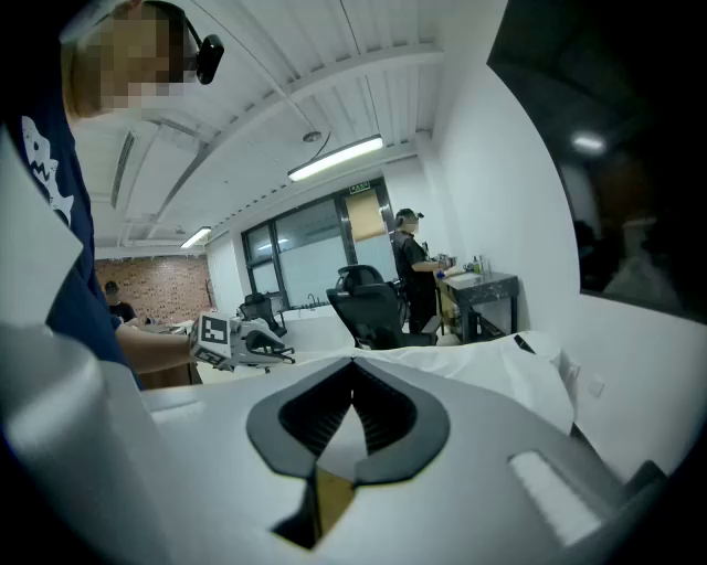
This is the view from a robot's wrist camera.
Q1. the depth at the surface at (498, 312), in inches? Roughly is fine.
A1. 48in

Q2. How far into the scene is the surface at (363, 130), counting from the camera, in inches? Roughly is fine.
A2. 71in

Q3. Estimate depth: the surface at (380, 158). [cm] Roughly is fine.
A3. 227cm

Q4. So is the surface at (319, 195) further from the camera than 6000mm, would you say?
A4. Nope

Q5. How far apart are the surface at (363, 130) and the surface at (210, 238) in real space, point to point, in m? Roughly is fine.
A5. 4.30m

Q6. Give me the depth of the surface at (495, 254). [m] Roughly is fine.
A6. 1.23m

